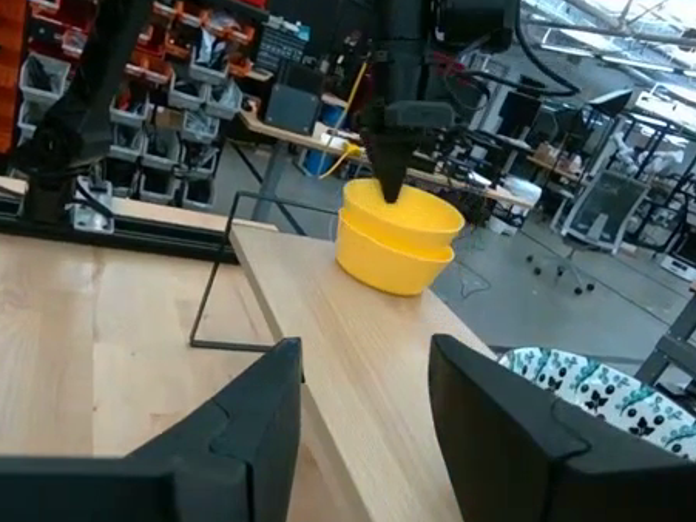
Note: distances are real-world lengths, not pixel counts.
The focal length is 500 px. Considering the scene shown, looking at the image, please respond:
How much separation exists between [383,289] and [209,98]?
1964 millimetres

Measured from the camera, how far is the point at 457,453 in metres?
0.088

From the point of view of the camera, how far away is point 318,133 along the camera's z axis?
2.616m

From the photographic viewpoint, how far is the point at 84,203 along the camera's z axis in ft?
2.107

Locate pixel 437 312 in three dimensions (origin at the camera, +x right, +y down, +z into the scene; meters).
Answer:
(0.082, 0.048, 0.461)

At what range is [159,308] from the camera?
562mm

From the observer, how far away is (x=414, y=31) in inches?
18.32

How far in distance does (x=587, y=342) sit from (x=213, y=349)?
11.147 ft

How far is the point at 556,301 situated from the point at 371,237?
12.599 ft

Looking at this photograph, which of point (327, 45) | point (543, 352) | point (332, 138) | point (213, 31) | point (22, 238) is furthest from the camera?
point (327, 45)

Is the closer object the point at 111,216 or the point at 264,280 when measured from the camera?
the point at 264,280

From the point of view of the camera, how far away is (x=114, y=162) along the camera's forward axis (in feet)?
7.181

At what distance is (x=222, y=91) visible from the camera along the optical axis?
220.8 centimetres

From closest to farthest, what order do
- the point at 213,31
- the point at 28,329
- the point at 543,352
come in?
the point at 543,352
the point at 28,329
the point at 213,31

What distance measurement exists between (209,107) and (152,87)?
0.267 metres

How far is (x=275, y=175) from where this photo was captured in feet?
9.034

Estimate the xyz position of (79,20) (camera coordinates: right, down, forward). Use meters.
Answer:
(-1.228, -1.098, 2.164)

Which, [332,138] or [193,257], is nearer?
[193,257]

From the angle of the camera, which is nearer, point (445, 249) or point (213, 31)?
point (445, 249)

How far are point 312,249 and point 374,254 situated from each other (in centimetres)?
7.7

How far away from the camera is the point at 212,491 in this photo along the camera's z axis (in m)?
0.042

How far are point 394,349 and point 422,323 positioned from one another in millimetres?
67

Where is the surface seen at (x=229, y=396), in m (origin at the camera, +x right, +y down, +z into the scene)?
(-0.018, 0.020, 0.072)
